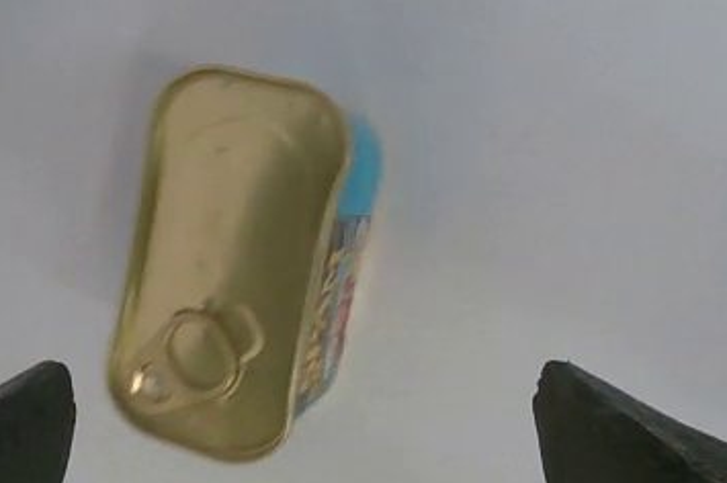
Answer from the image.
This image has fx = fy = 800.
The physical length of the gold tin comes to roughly 10.2 cm.
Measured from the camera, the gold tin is 20.7 cm away.
